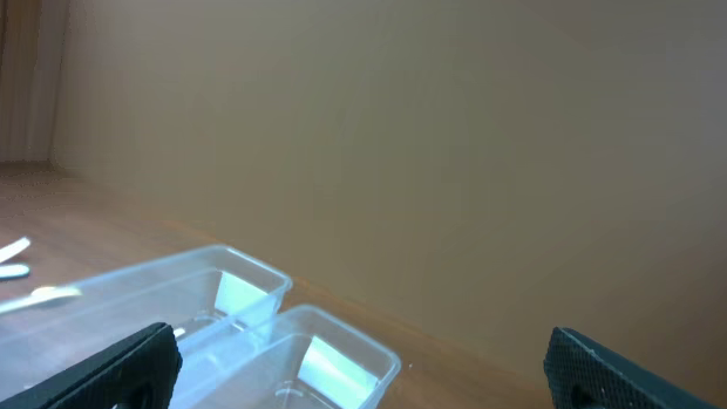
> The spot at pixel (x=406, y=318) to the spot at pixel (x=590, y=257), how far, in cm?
30.3 centimetres.
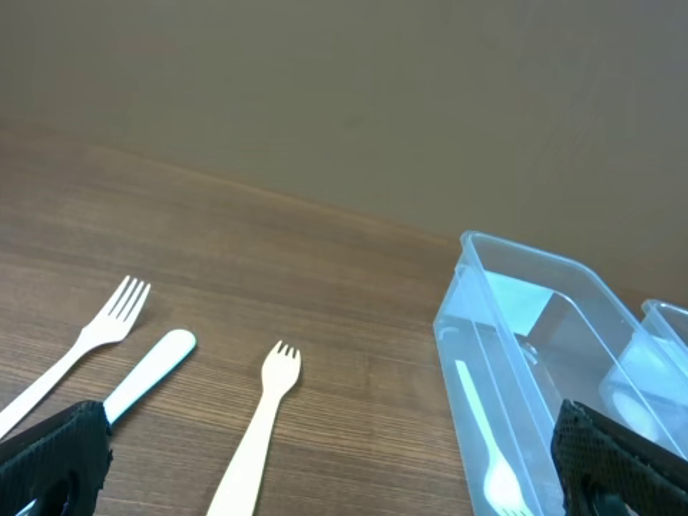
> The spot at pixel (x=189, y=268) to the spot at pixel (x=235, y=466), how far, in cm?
20.2 centimetres.
